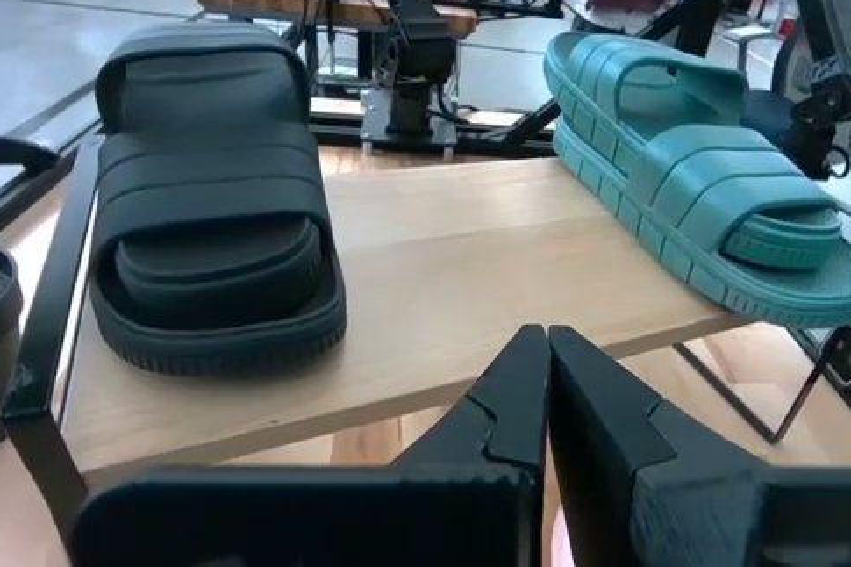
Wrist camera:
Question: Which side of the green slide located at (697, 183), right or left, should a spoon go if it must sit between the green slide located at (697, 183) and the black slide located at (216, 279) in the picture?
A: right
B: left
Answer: B

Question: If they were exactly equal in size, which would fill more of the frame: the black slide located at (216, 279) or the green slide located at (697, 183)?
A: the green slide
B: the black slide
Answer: B

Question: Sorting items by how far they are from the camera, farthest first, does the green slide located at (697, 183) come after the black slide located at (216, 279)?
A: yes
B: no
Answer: B

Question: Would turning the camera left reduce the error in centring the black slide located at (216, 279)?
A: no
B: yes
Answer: B

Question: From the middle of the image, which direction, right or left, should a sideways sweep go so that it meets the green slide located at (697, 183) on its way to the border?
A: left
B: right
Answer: B

